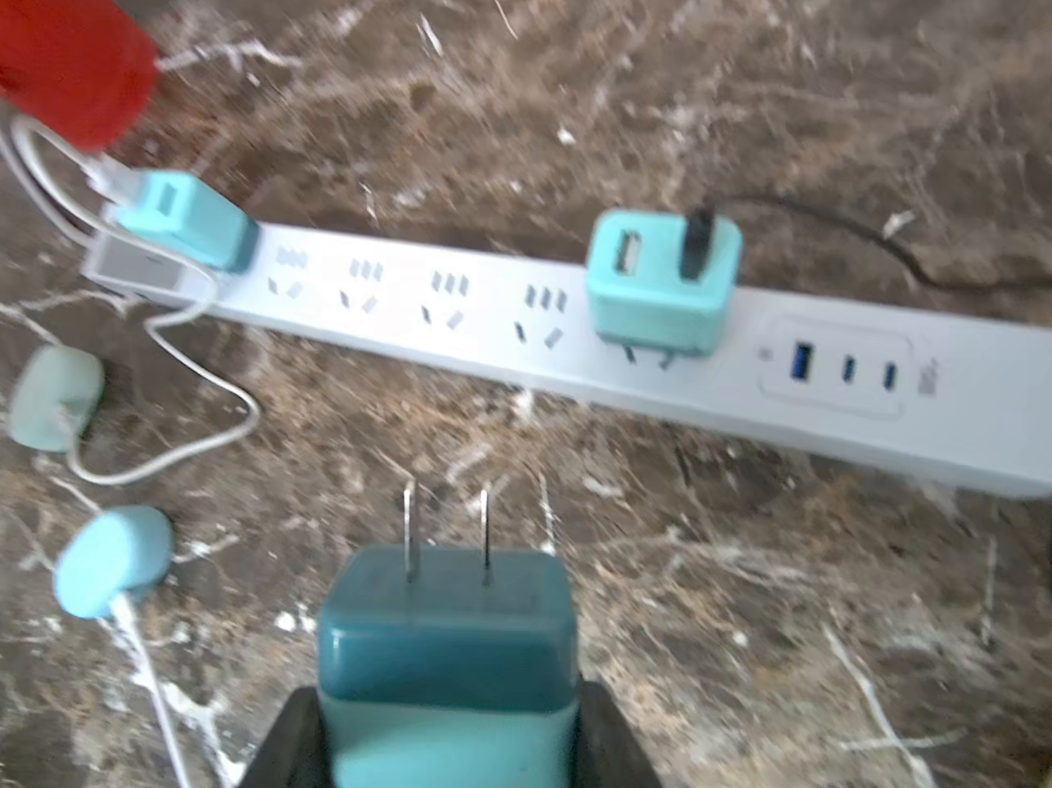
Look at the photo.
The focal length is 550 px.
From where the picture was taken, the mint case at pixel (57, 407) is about 0.309 metres away.
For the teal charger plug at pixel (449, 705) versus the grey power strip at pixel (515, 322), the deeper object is the grey power strip.
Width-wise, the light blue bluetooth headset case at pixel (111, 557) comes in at 0.042 metres.
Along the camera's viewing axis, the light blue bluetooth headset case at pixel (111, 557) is 0.272 metres out.
